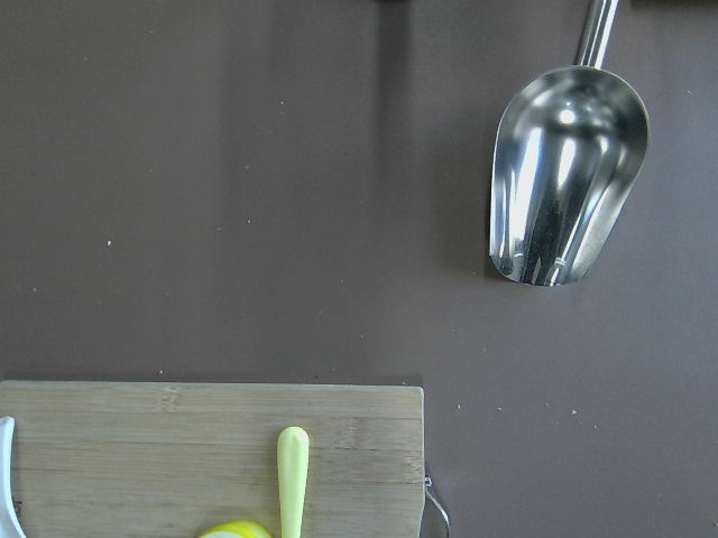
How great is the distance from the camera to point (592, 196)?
0.352 m

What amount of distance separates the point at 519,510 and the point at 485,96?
11.95 inches

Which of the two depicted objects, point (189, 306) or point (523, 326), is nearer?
point (523, 326)

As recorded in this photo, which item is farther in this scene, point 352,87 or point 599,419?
point 352,87

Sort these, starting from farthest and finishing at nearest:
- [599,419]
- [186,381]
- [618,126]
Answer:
1. [186,381]
2. [599,419]
3. [618,126]

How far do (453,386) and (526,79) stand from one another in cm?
23.5

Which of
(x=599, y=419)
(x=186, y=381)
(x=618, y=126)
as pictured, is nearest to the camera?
(x=618, y=126)

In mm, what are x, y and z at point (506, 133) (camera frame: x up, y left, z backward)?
(90, -99, -351)

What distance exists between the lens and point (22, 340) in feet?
1.355

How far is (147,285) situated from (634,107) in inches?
14.63

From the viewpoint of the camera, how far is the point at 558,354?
1.228 ft

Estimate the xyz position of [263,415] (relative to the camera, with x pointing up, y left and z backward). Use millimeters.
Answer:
(-107, 70, -375)

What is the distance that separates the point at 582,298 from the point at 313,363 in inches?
7.99

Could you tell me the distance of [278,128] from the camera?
404mm

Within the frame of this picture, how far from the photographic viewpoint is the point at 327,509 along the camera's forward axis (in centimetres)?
36.7

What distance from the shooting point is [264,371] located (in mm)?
393

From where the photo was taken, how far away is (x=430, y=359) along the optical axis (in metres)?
0.382

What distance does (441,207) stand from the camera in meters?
0.388

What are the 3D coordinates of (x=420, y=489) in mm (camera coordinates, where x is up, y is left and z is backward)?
(-156, -42, -363)

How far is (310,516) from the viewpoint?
1.206 feet

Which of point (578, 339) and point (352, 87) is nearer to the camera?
point (578, 339)

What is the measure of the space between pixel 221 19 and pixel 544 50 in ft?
0.828

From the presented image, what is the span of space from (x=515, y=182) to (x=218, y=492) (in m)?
0.305
